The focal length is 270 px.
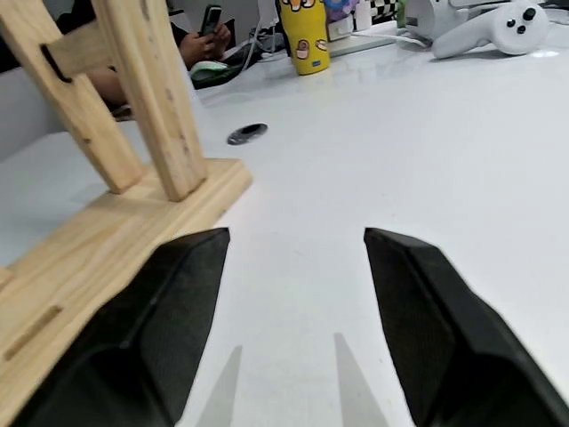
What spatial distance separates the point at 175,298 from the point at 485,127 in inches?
10.92

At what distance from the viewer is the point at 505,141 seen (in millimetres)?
208

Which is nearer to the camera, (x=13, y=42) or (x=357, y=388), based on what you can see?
(x=357, y=388)

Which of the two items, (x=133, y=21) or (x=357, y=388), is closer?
(x=357, y=388)

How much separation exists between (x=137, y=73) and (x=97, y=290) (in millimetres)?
138

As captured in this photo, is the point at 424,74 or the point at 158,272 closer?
the point at 158,272

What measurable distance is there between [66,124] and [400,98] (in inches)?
13.68

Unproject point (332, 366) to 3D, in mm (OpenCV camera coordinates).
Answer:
(20, 63, 122)

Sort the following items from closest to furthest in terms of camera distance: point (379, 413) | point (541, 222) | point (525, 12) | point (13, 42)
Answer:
point (379, 413), point (541, 222), point (13, 42), point (525, 12)

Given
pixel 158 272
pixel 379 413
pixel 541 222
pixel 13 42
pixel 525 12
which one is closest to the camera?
pixel 158 272

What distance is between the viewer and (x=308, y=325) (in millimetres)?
139

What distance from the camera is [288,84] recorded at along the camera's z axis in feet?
1.70

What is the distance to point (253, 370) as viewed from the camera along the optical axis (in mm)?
130

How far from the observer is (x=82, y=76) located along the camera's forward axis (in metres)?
0.24

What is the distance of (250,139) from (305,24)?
283mm

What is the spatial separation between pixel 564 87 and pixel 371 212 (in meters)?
0.24

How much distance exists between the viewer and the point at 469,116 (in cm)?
25.1

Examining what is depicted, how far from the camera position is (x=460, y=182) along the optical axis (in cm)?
18.7

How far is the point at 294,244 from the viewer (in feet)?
0.60

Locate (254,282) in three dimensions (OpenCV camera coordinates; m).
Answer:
(-0.021, 0.034, 0.168)

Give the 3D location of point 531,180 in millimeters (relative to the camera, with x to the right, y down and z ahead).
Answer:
(156, -31, 172)

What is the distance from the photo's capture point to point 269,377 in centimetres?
12.6
